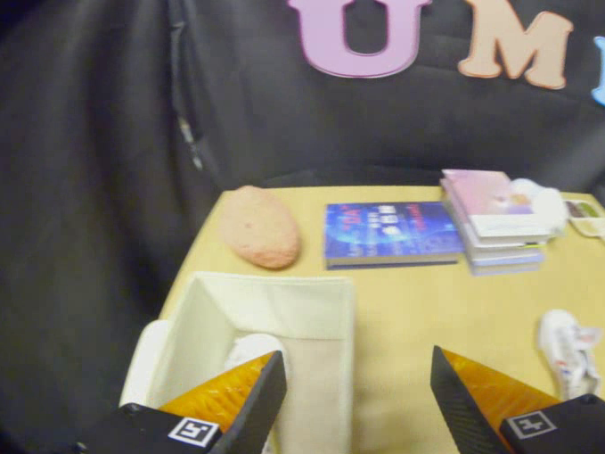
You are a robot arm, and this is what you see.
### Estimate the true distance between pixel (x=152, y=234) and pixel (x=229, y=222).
around 346 millimeters

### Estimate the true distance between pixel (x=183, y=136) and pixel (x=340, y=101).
around 445 millimeters

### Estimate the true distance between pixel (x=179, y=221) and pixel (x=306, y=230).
around 419 millimeters

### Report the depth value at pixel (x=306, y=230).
around 632 millimeters

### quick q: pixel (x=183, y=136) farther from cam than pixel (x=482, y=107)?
yes

